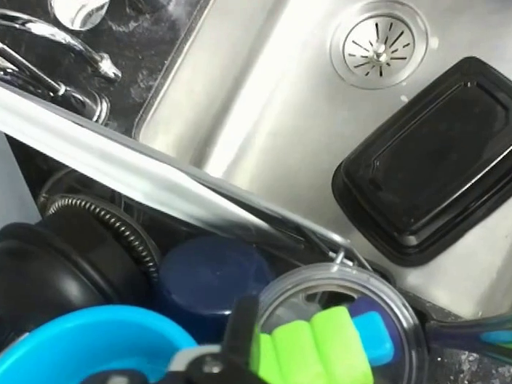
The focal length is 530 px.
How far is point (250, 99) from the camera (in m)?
0.658
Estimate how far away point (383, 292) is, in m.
0.244
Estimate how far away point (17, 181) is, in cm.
36.8
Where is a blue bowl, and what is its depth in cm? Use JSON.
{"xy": [108, 337], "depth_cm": 24.1}
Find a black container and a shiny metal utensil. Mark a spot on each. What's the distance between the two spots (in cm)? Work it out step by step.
Black container: pixel (466, 142), depth ≈ 55.6 cm
Shiny metal utensil: pixel (78, 12), depth ≈ 47.4 cm
Difference across the image ≈ 38.2 cm
Depth difference = 55.6 − 47.4 = 8.2 cm
Distance = √(difference across the image² + depth difference²) = √(38.2² + 8.2²) = 39.1 cm
